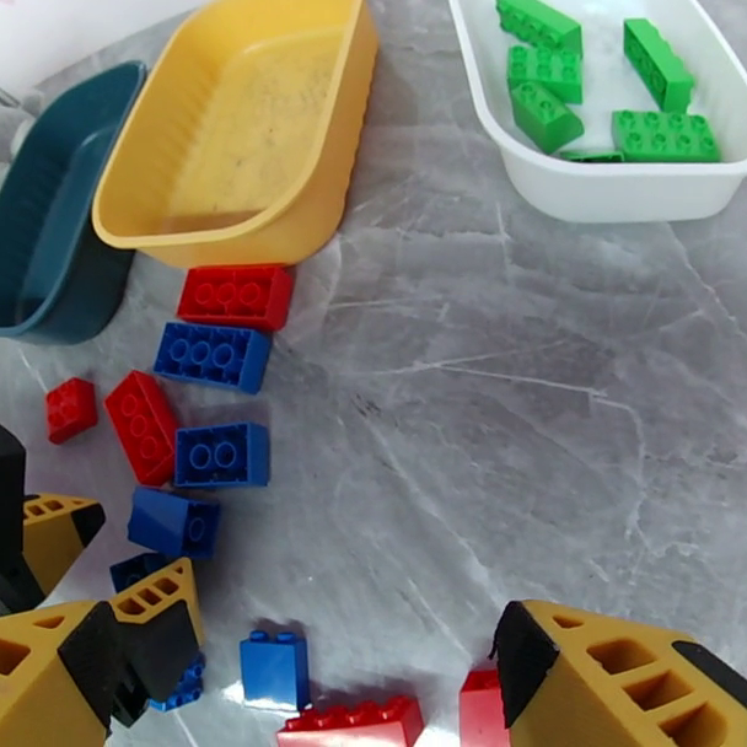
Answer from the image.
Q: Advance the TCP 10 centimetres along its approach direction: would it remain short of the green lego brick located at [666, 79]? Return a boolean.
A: true
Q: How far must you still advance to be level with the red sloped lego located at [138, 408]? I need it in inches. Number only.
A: 7.8
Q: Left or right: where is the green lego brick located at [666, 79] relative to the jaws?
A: right
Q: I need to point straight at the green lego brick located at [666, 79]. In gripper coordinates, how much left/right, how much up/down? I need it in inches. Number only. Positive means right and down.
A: (8.0, -5.7)
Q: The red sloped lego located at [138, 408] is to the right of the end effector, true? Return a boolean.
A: false
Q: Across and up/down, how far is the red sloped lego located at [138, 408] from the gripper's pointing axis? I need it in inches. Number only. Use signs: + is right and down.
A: (-3.9, 2.7)
